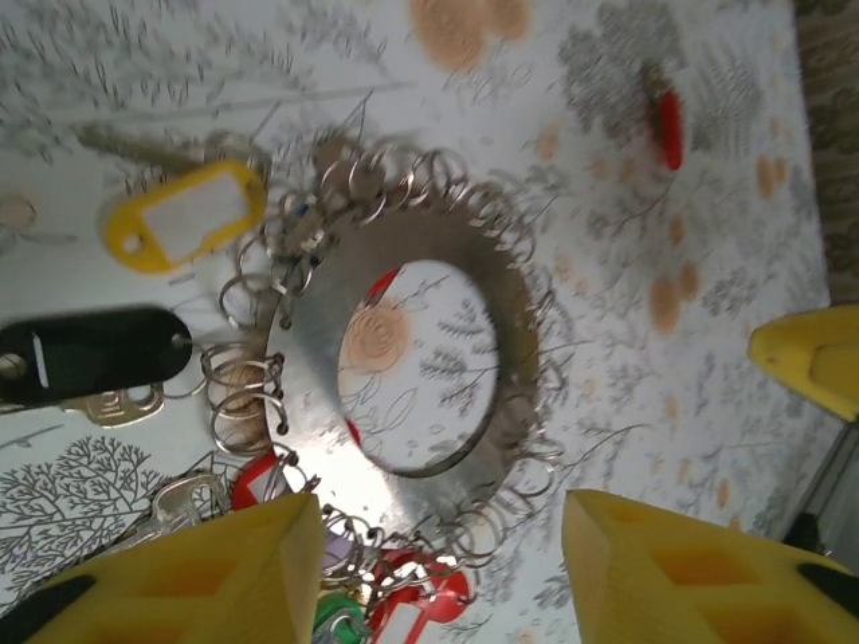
If a scanner read the photo column by column starting from the right, which would it reach first: the lone red key at <667, 128> or the yellow tag at <181, 216>?
A) the yellow tag
B) the lone red key
B
If both were identical tools, which would look smaller to this wrist camera, the yellow tag at <181, 216> or the lone red key at <667, 128>?
A) the yellow tag
B) the lone red key
B
If a finger tracing straight across the picture must touch the lone red key at <667, 128> before the yellow tag at <181, 216>, does it start from the left or right?
A) left
B) right
B
Where would the black tag at <94, 352> land, top or bottom, once the image is given a quarter-turn counterclockwise?
A) bottom
B) top
A
Sliding a ruler held flat across the picture from its bottom edge upward, which of the black tag at <94, 352> or the lone red key at <667, 128> does the ruler reach first?
A) the lone red key
B) the black tag
B
A stop to keep the black tag at <94, 352> from being shoved away by the gripper should go on which side of the black tag at <94, 352>, right or left, in the camera's view?
A) right
B) left
B
